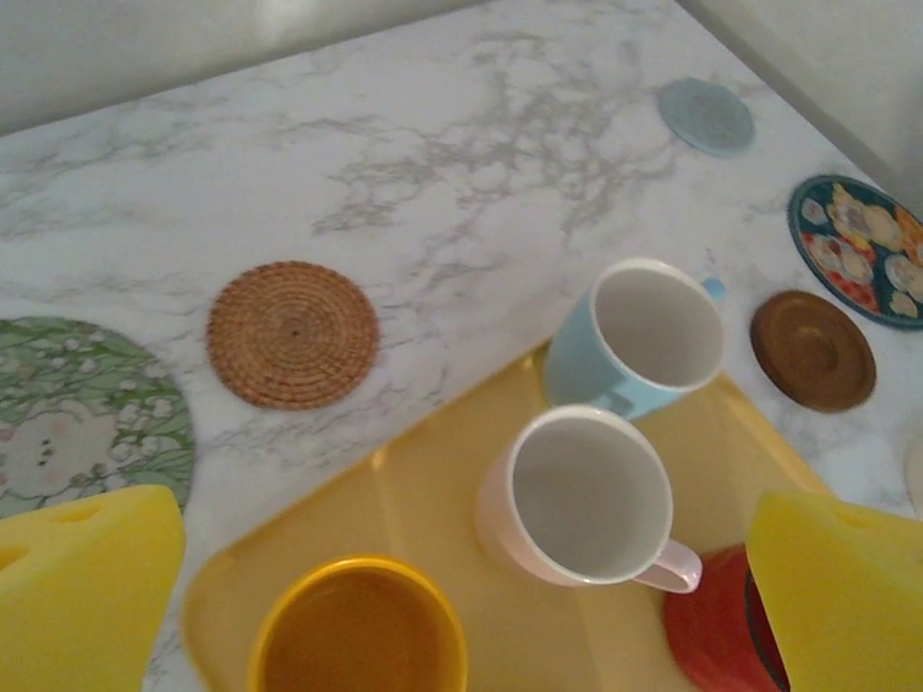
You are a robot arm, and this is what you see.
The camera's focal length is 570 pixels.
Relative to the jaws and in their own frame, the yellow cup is 0.053 m left, 0.198 m down and 0.113 m forward.
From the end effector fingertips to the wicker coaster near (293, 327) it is 0.293 m.
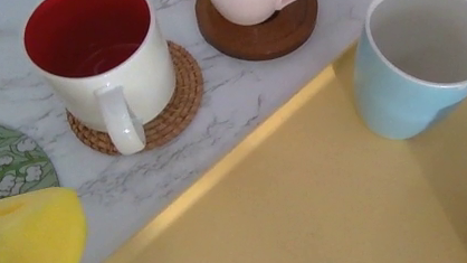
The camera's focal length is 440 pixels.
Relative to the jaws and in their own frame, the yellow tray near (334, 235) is 0.021 m right, 0.169 m down and 0.140 m forward.
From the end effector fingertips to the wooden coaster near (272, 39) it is 0.289 m.
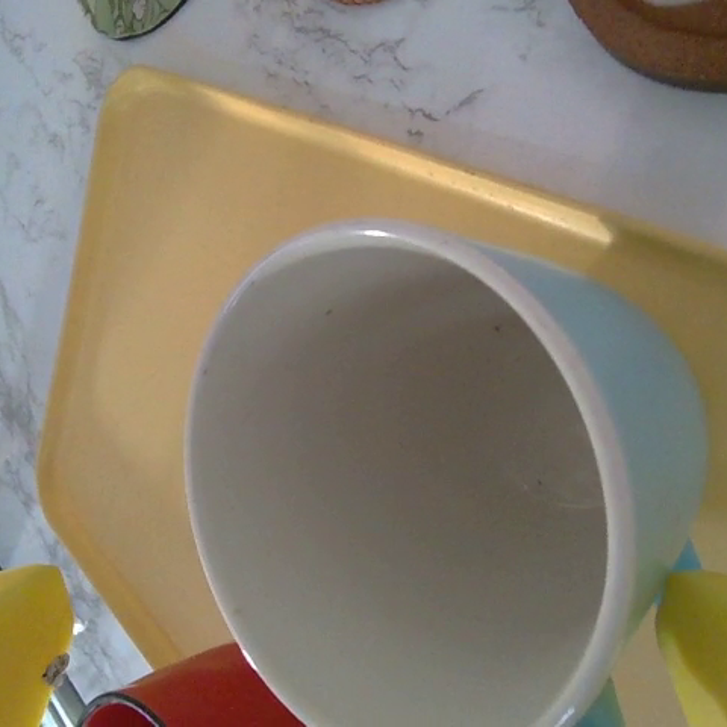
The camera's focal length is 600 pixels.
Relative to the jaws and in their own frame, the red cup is 0.045 m left, 0.090 m down and 0.052 m forward.
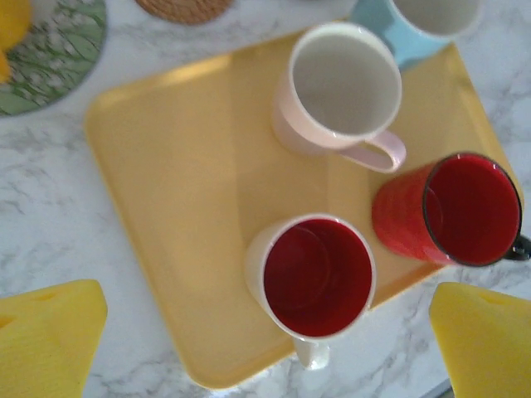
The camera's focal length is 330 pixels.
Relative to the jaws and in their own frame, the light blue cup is 0.104 m right, 0.065 m up and 0.192 m forward.
